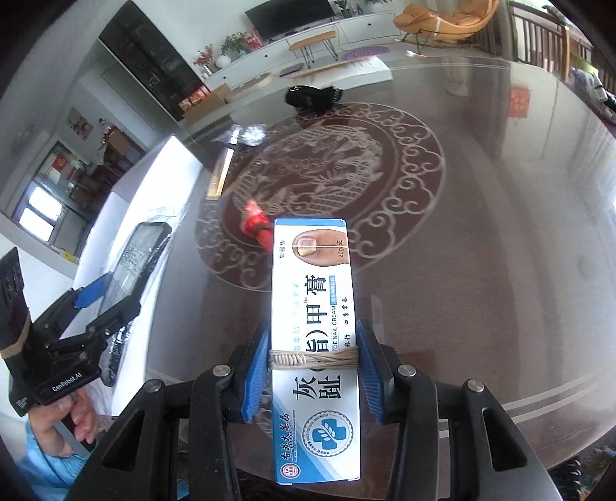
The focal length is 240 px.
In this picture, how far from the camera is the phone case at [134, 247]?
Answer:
Looks like 17.8 centimetres.
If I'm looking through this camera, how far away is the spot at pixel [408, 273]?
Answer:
Depth: 19.0 centimetres.
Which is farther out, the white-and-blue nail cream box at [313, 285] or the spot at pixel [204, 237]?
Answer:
That's the spot at pixel [204, 237].
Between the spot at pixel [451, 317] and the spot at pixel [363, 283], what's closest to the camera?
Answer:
The spot at pixel [451, 317], I think.
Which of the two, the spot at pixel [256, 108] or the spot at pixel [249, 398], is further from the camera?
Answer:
That's the spot at pixel [256, 108].
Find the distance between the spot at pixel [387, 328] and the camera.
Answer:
17.9 centimetres from the camera.
